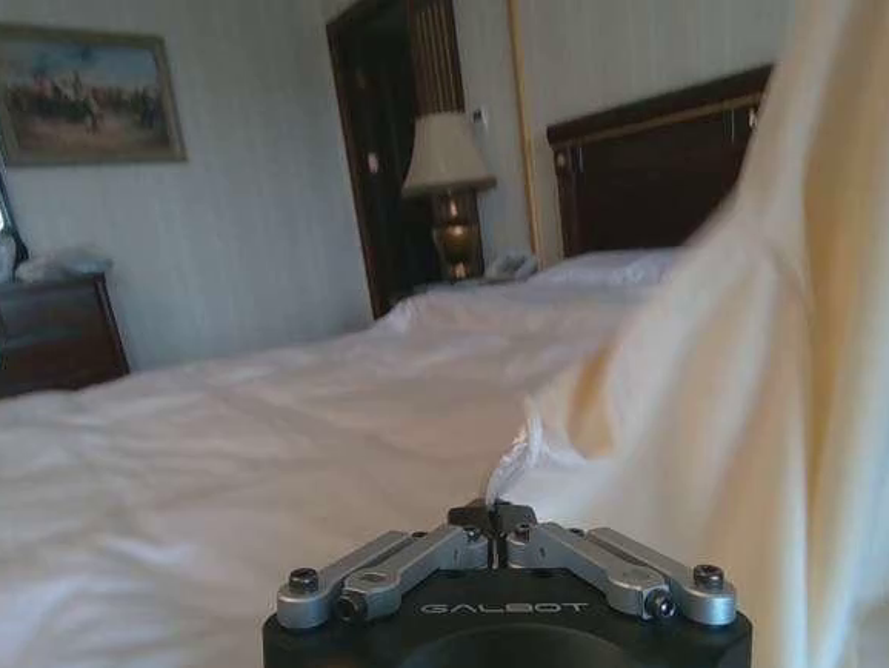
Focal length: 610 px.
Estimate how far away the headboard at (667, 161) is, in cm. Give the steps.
Real size ~ 48.3 cm
Endpoints: (650, 99), (688, 235)
Apparent size = sqrt((688 - 650)**2 + (235 - 99)**2) = 141 px
Distance from the camera = focal length * real size / apparent size = 610 * 48.3 / 141 = 209.0 cm
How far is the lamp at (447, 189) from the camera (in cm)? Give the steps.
Real size ~ 59.5 cm
Endpoints: (438, 249), (460, 112)
Apparent size = sqrt((460 - 438)**2 + (249 - 112)**2) = 139 px
Distance from the camera = focal length * real size / apparent size = 610 * 59.5 / 139 = 261.1 cm
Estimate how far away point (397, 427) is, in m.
0.836
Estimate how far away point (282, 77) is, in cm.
351.4
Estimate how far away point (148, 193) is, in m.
3.161
